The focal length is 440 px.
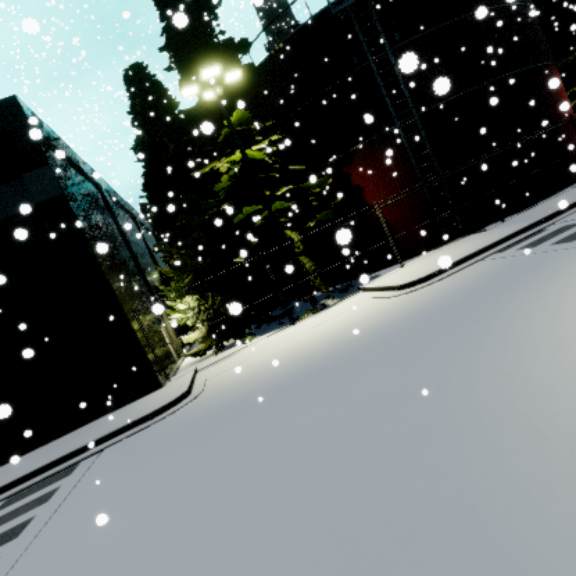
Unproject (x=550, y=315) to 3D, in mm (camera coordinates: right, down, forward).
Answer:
(4028, 426, 6496)

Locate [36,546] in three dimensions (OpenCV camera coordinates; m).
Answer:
(-3.92, 4.07, 7.21)

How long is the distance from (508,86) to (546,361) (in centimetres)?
1977

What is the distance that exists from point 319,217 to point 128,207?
720 inches

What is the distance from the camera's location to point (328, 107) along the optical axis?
2175 cm

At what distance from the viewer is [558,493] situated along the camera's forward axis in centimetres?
308

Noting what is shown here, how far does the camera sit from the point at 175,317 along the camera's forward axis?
22028 mm

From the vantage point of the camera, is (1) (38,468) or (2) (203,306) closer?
(1) (38,468)

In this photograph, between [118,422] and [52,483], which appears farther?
[118,422]

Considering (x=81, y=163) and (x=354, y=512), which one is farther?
(x=81, y=163)

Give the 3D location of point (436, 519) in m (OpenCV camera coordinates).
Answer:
(1.20, 1.87, 3.45)

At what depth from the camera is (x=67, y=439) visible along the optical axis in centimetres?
1461

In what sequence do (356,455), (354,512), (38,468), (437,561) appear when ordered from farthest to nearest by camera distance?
(38,468) > (356,455) > (354,512) > (437,561)

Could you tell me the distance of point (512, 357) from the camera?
5.69m

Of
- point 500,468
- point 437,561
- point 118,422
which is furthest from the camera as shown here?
point 118,422

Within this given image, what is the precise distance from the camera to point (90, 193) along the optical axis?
2203 cm

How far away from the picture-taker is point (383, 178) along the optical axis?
70.0 ft

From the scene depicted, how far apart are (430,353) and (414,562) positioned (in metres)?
4.58

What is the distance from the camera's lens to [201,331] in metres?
21.8

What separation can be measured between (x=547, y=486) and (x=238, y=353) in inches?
571

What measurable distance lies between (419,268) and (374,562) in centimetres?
1352

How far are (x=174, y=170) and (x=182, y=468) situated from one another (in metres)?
16.3

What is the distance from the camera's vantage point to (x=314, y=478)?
5077 millimetres
